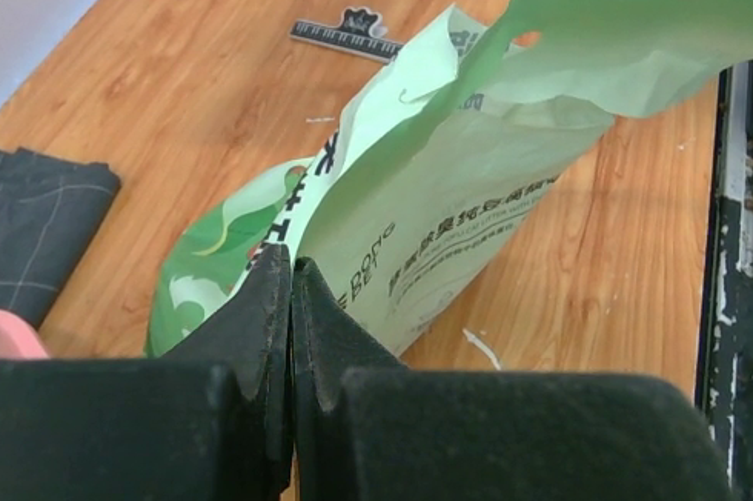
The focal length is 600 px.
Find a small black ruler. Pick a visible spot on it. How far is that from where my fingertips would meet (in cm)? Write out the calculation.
Where the fingertips would meet: at (290, 266), depth ≈ 14.9 cm
Small black ruler: at (357, 36), depth ≈ 57.2 cm
Ahead = object depth - fingertip depth = 57.2 - 14.9 = 42.3 cm
Right of the fingertips ≈ 6.1 cm
Down from the fingertips ≈ -16.6 cm
Distance = sqrt(ahead^2 + right^2 + down^2) = sqrt(42.3^2 + 6.1^2 + (-16.6)^2) = 45.8 cm
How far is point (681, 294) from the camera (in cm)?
34.9
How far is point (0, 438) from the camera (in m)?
0.03
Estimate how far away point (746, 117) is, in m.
0.41
